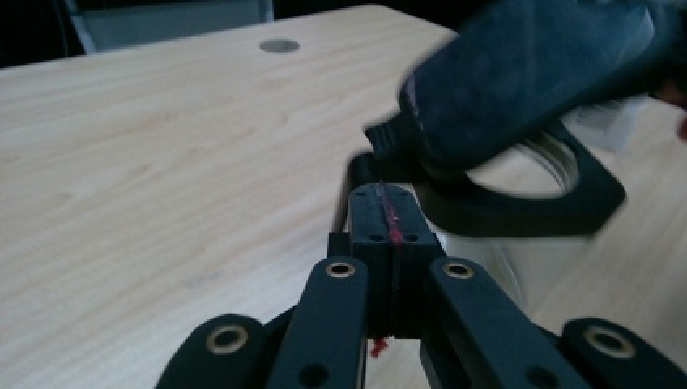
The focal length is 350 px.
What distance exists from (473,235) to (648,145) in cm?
29.6

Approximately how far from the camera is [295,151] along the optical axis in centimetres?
27.3

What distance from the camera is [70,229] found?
202 millimetres

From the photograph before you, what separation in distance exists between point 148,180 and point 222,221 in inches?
2.69

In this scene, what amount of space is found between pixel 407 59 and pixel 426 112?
0.333m

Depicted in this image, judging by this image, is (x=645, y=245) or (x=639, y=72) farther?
(x=645, y=245)

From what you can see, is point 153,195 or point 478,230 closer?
point 478,230

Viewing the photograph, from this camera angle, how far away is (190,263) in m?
0.191

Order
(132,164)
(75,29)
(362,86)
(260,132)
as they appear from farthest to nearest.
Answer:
1. (75,29)
2. (362,86)
3. (260,132)
4. (132,164)

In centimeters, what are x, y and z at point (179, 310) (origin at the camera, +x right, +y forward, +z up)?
(-8.0, 17.0, -5.6)

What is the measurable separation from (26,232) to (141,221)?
0.061m

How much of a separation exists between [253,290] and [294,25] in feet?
1.412

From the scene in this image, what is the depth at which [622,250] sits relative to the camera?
0.705ft

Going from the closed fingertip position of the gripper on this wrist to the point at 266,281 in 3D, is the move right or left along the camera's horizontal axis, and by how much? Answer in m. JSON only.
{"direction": "left", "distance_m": 0.050}

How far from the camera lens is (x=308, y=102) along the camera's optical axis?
331 mm

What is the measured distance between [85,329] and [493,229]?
0.182m

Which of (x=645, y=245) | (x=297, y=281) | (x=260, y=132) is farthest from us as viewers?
(x=260, y=132)

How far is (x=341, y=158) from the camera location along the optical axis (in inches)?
10.58

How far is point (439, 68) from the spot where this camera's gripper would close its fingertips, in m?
0.059

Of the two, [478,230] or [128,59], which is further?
[128,59]

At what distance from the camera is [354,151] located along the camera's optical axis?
0.277 metres

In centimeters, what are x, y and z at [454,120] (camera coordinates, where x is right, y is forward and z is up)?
(3.8, 12.1, 2.6)

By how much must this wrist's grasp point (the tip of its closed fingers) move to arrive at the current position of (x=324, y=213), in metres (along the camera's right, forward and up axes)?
(-0.022, 0.111, -0.004)

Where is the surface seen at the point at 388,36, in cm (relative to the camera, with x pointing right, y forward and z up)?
(6.1, 48.2, 21.8)

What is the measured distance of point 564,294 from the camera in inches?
7.43

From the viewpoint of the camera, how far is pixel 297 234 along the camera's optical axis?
210 millimetres

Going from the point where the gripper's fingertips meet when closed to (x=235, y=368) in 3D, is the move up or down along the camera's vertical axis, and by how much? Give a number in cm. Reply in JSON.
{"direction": "down", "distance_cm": 1.8}
